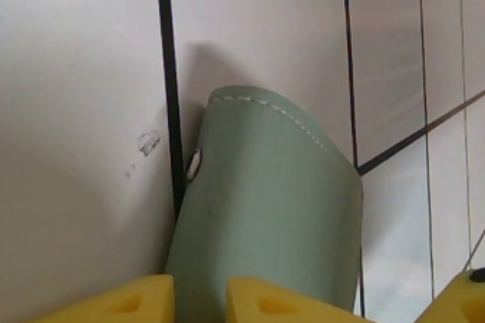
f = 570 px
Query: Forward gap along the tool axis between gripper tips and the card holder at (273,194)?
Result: About 2.1 centimetres
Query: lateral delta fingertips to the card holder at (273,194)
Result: Right by 1.4 centimetres
